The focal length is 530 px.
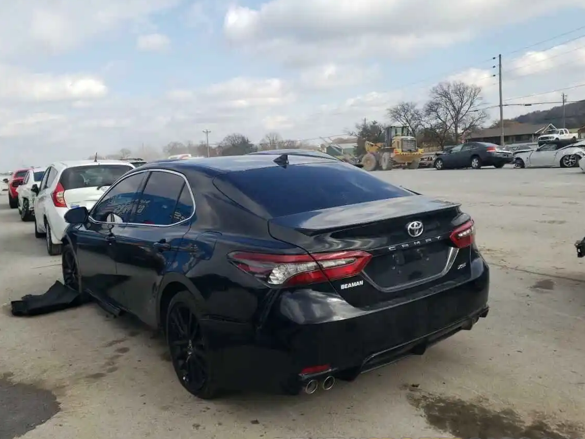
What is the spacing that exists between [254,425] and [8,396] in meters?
1.88

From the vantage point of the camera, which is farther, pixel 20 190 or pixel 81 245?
pixel 20 190

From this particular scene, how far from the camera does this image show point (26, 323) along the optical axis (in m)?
5.45

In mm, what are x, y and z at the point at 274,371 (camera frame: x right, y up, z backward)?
(-102, -853, -2991)

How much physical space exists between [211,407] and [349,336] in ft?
3.81

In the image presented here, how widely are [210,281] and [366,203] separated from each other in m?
1.18

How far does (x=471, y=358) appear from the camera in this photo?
4.09 m

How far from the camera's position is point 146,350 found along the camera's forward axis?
4.57m

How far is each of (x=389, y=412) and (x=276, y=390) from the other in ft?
2.60

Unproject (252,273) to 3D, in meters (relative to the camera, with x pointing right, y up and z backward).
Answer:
(-0.23, -0.31, -3.03)

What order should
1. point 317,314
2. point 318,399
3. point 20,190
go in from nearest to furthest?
point 317,314 → point 318,399 → point 20,190

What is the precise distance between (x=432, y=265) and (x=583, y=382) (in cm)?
136

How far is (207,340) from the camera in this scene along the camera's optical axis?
330 cm

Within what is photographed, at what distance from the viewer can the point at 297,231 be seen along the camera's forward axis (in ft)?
9.98

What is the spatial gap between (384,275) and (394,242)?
0.21m

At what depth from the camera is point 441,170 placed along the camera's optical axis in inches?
1269

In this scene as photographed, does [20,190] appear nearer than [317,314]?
No

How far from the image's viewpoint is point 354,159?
4230 cm

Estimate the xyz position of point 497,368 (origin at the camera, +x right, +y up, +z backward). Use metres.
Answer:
(1.49, -1.08, -3.90)

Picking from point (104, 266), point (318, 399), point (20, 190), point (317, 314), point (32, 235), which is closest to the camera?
point (317, 314)

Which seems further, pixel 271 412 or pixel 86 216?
pixel 86 216

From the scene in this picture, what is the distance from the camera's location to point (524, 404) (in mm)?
3353

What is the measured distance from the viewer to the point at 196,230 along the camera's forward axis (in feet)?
11.7
